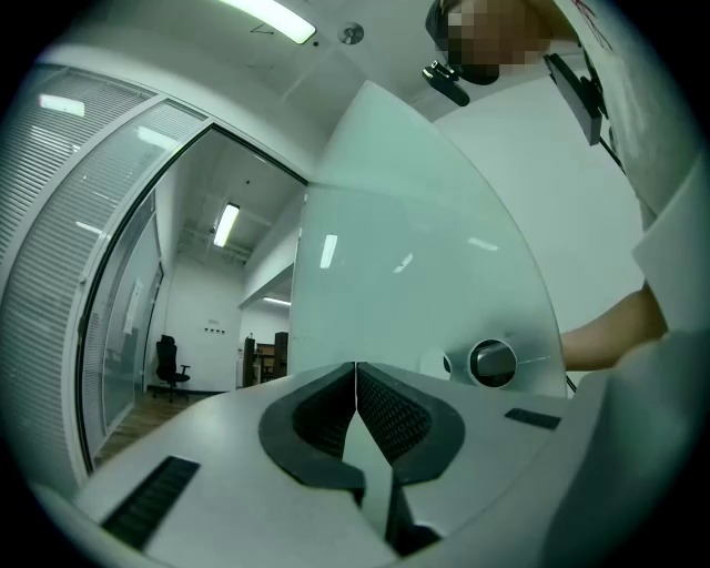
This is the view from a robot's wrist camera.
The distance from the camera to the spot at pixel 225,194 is 233 centimetres.
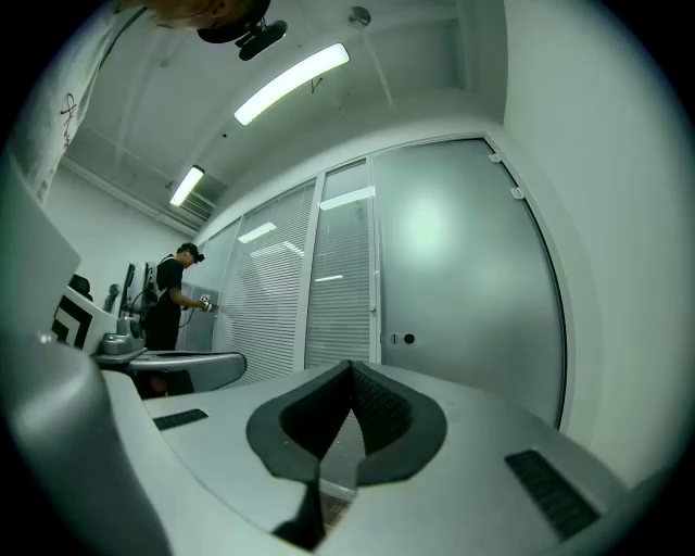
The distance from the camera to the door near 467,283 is 62 centimetres.
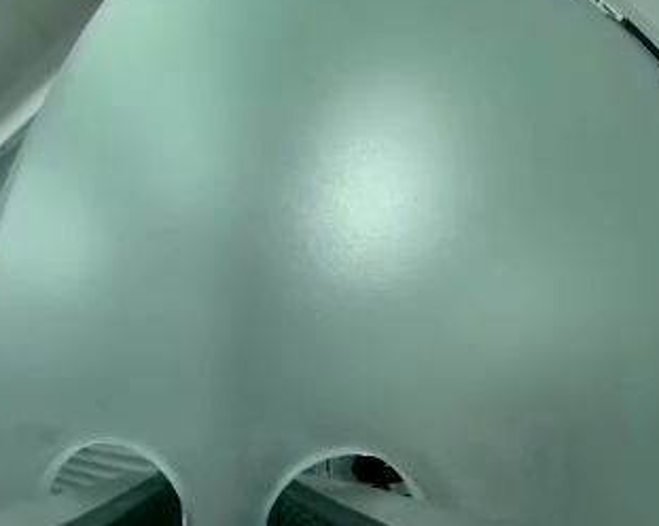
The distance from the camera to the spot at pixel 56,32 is 159 centimetres.
